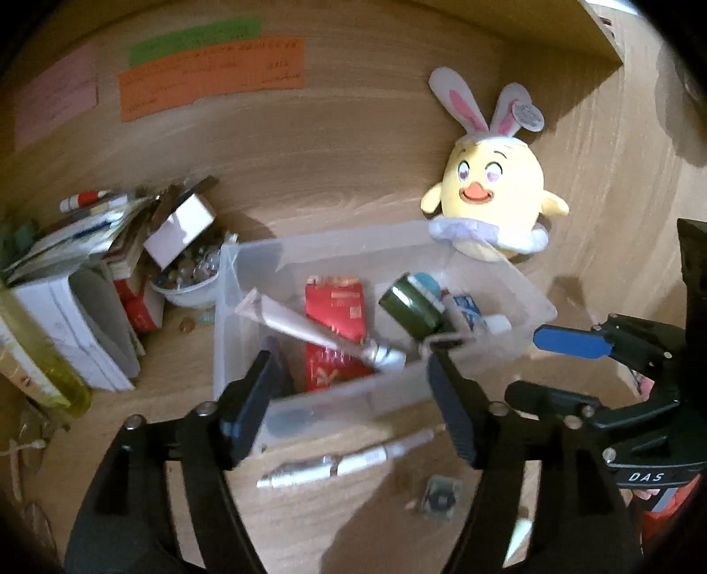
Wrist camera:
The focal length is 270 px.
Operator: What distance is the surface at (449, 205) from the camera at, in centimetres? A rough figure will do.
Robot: The camera sees the surface at (449, 205) at a depth of 34 cm.
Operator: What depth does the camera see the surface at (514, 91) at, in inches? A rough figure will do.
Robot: Relative to the camera, the surface at (514, 91) sits at a depth of 11 in.
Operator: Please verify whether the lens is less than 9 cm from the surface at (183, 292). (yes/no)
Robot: no
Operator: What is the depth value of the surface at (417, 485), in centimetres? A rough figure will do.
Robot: The camera is separated from the surface at (417, 485) by 15 cm.
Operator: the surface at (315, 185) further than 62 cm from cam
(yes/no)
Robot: no
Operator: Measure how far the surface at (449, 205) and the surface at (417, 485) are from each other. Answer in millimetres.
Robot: The distance separating the surface at (449, 205) and the surface at (417, 485) is roughly 327 mm.
